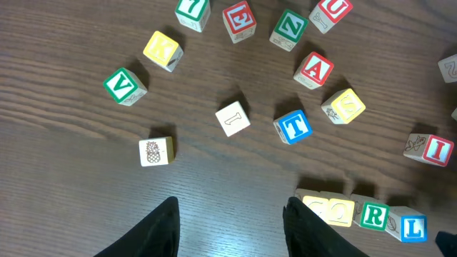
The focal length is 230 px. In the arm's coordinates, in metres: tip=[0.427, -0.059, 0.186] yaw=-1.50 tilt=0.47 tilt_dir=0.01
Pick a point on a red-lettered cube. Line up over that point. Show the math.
Red-lettered cube: at (311, 75)
Spot straight below the gripper: (223, 158)
Offset right in the image ≈ 0.097 m
Offset up in the image ≈ 0.096 m
Image right, in the arm's axes = (cos(yaw), sin(yaw)) = (cos(-1.50), sin(-1.50)) = (0.071, -0.997)
Image up, in the arm's axes = (-sin(yaw), cos(yaw)) = (0.997, 0.071)
Move = offset right × image right + offset up × image up = 0.097 × (0.071, -0.997) + 0.096 × (0.997, 0.071) = (0.103, -0.090) m
New position = tip + move = (0.427, -0.059) + (0.103, -0.090) = (0.530, -0.149) m
Length of the move = √(0.103² + (-0.090)²) = 0.137 m
Lined up before the move (within 0.02 m)? 0.137 ≥ 0.02, so no
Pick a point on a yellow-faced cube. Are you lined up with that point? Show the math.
Yellow-faced cube: at (164, 53)
Spot straight below the gripper: (223, 158)
Offset right in the image ≈ -0.067 m
Offset up in the image ≈ 0.119 m
Image right, in the arm's axes = (cos(yaw), sin(yaw)) = (cos(-1.50), sin(-1.50)) = (0.071, -0.997)
Image up, in the arm's axes = (-sin(yaw), cos(yaw)) = (0.997, 0.071)
Move = offset right × image right + offset up × image up = -0.067 × (0.071, -0.997) + 0.119 × (0.997, 0.071) = (0.114, 0.075) m
New position = tip + move = (0.427, -0.059) + (0.114, 0.075) = (0.541, 0.016) m
Length of the move = √(0.114² + 0.075²) = 0.136 m
Lined up (within 0.02 m)? 0.136 ≥ 0.02, so no
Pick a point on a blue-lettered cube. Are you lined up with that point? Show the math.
Blue-lettered cube: at (294, 129)
Spot straight below the gripper: (223, 158)
Offset right in the image ≈ 0.078 m
Offset up in the image ≈ 0.036 m
Image right, in the arm's axes = (cos(yaw), sin(yaw)) = (cos(-1.50), sin(-1.50)) = (0.071, -0.997)
Image up, in the arm's axes = (-sin(yaw), cos(yaw)) = (0.997, 0.071)
Move = offset right × image right + offset up × image up = 0.078 × (0.071, -0.997) + 0.036 × (0.997, 0.071) = (0.041, -0.075) m
New position = tip + move = (0.427, -0.059) + (0.041, -0.075) = (0.468, -0.134) m
Length of the move = √(0.041² + (-0.075)²) = 0.085 m
Lined up (within 0.02 m)? 0.085 ≥ 0.02, so no
